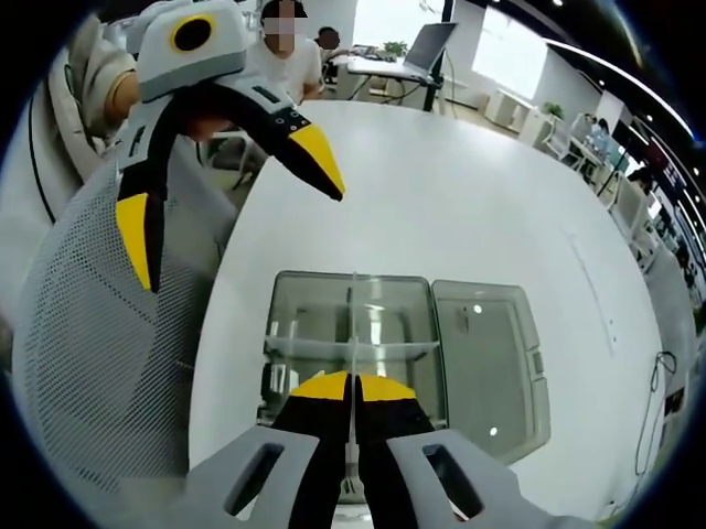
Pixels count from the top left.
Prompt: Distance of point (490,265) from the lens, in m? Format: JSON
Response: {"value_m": 0.246}

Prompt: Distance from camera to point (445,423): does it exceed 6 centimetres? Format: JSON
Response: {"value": true}

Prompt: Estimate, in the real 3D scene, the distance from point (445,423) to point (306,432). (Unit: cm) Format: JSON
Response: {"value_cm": 10.3}

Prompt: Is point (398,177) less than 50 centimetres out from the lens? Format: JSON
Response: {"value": true}

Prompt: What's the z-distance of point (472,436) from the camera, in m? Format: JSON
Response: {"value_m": 0.120}

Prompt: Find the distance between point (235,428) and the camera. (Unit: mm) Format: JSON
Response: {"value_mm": 134}

